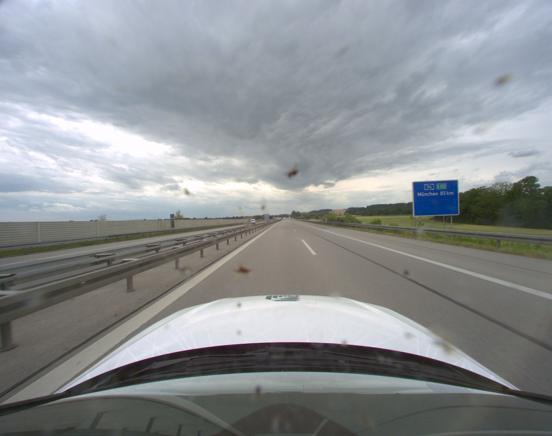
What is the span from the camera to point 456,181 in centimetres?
1621

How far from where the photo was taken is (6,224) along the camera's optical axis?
47.6 feet

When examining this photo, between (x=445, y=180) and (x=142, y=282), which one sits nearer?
(x=142, y=282)

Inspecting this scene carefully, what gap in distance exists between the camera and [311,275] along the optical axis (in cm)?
540

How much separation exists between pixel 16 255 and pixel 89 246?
3866 mm

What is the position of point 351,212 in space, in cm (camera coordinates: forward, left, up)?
(3670, -1277, 65)

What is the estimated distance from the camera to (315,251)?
911cm

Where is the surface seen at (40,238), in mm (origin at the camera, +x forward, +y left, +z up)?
(16523, 19109, -1723)

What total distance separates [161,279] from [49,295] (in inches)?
107

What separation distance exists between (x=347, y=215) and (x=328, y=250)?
27.5 m

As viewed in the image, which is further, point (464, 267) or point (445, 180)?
point (445, 180)

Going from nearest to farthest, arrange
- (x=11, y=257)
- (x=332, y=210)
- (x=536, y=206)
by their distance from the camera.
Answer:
1. (x=11, y=257)
2. (x=332, y=210)
3. (x=536, y=206)

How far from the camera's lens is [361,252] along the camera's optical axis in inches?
345

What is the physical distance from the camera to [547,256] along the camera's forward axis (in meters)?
7.14

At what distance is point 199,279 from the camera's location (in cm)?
514

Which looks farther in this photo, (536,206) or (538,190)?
(538,190)

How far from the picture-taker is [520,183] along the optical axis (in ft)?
239

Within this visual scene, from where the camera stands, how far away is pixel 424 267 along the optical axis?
19.8 ft

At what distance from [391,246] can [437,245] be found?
2289 mm

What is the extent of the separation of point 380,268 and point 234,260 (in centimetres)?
488

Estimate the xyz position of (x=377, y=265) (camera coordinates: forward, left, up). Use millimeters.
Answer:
(6456, -3056, -1491)

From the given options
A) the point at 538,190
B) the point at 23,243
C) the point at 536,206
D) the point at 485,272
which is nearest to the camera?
the point at 485,272

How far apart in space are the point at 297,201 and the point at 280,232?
23.9ft
